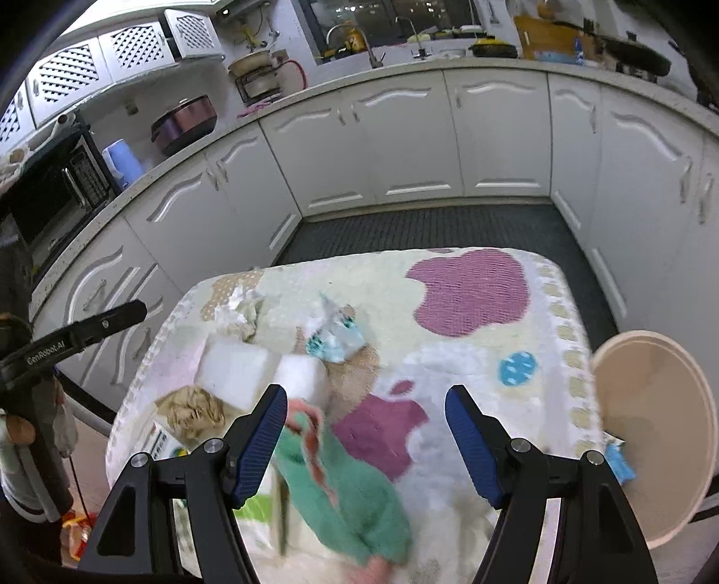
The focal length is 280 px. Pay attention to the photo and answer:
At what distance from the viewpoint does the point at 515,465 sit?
0.208ft

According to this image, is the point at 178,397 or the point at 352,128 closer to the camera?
the point at 178,397

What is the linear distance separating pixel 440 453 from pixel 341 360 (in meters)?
0.11

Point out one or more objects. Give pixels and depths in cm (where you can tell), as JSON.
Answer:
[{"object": "dark floor mat", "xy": [427, 225], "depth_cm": 123.2}, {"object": "microwave", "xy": [54, 189]}, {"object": "beige bin", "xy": [652, 431]}, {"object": "green cloth", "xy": [342, 485], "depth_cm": 13.0}, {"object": "white tissue", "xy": [238, 310], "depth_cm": 29.2}, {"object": "blue-white wrapper", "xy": [337, 335], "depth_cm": 23.4}]

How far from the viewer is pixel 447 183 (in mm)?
1203

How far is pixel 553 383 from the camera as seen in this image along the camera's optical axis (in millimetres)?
171

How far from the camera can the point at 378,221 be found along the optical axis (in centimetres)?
136.3

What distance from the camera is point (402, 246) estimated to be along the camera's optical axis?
3.872ft

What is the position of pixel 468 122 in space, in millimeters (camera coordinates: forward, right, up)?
(921, 469, 861)

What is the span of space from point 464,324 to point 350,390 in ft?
0.38

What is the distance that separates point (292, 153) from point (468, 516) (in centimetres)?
152.3

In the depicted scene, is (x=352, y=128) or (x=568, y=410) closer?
(x=568, y=410)

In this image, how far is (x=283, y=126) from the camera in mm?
1097

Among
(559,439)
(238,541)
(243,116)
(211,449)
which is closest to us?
(238,541)

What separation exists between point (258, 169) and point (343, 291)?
3.893ft

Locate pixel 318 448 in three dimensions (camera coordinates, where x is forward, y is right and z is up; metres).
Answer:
(0.148, -0.025, -0.076)

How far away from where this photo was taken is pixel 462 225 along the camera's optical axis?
3.819 ft

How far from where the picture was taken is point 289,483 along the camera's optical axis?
0.519ft
